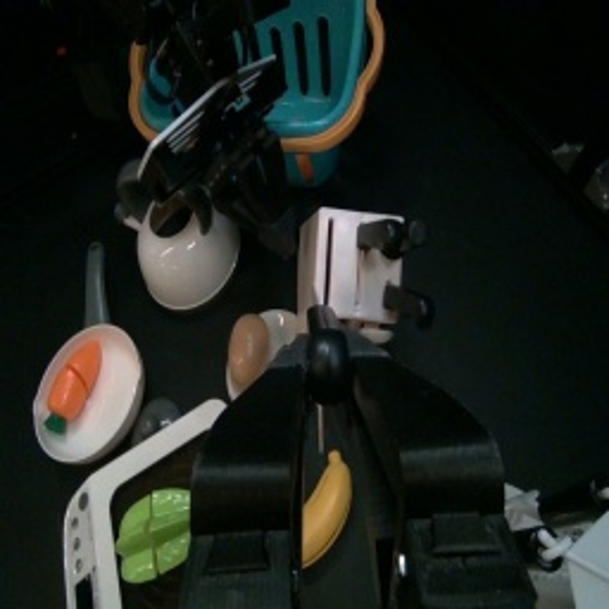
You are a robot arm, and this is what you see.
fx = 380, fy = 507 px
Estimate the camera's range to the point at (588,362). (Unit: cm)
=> 36.4
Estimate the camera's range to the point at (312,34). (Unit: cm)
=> 46.5
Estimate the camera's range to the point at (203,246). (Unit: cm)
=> 41.6
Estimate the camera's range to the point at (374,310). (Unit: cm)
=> 29.3
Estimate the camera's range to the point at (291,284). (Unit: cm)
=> 44.2
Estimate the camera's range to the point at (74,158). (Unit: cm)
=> 57.9
